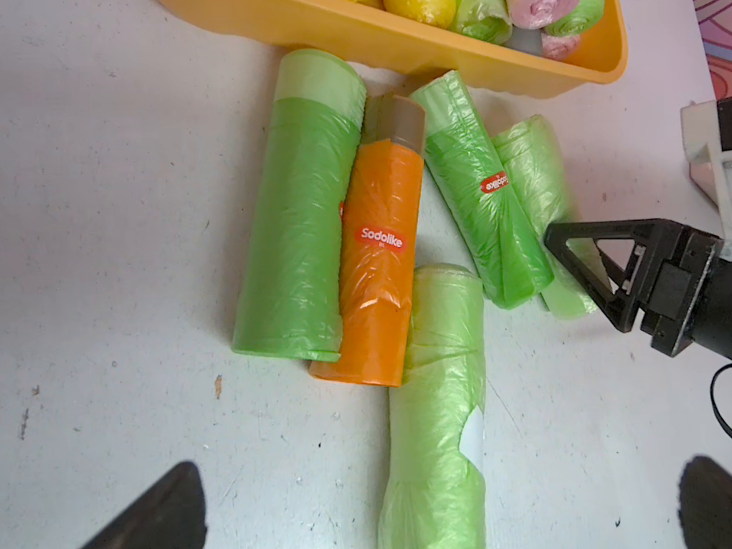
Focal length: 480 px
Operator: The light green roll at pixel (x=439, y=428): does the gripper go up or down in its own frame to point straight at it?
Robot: Down.
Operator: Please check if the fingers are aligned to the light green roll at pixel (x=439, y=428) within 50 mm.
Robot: No.
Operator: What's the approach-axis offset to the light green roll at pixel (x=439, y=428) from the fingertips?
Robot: Approx. 105 mm.
